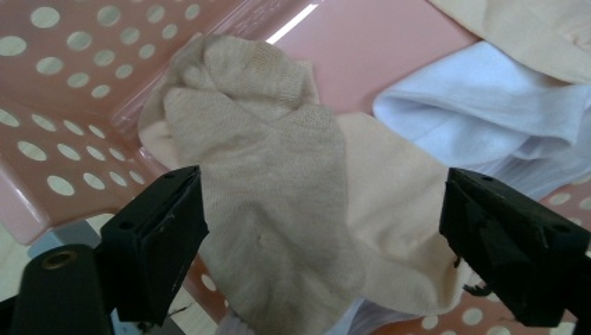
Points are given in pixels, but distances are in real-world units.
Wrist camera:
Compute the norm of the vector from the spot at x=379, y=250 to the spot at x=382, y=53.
10.9 cm
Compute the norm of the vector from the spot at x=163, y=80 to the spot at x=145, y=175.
5.2 cm
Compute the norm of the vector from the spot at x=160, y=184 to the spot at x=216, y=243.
4.6 cm
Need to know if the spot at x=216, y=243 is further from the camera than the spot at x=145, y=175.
no
